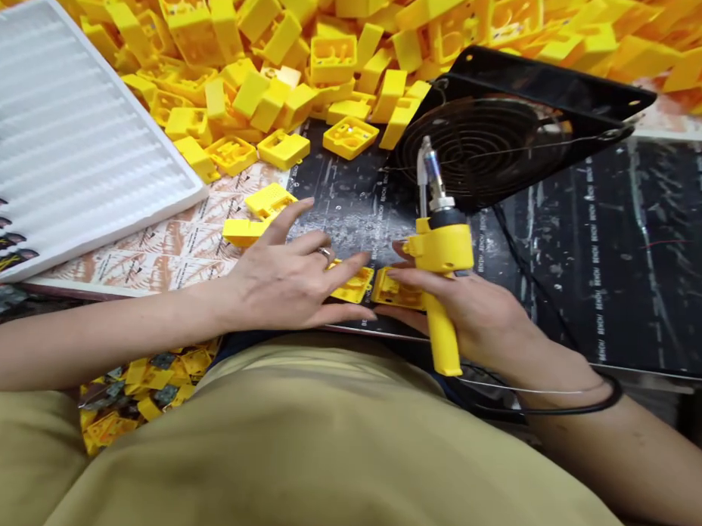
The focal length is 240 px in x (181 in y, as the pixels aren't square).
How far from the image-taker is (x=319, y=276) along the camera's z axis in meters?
0.169

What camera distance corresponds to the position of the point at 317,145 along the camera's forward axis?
0.287m

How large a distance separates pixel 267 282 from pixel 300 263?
29mm

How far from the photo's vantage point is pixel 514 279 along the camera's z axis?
0.283 m

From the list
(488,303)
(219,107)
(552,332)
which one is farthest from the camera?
(552,332)

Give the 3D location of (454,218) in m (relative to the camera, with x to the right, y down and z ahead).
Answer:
(0.060, -0.036, 0.170)

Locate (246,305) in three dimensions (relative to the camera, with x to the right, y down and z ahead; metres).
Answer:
(-0.071, 0.039, 0.153)

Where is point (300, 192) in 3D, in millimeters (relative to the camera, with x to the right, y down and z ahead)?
(-56, -104, 265)

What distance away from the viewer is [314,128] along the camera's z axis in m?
0.293

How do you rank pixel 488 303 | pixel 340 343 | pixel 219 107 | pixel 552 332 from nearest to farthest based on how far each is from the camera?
pixel 488 303 < pixel 219 107 < pixel 552 332 < pixel 340 343

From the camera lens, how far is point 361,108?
0.281 meters

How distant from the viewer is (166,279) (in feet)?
0.691

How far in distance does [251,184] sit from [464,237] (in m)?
0.221

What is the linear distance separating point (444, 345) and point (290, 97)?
0.328 meters

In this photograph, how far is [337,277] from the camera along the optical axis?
0.178 metres

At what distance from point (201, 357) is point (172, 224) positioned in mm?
344

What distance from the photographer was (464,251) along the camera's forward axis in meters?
0.170

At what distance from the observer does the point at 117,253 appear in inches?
8.17

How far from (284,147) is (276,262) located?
19.3cm

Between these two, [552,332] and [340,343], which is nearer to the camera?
[552,332]

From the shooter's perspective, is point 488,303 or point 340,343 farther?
point 340,343

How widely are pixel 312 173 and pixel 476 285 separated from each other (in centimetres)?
21.7

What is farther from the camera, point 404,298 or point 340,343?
point 340,343
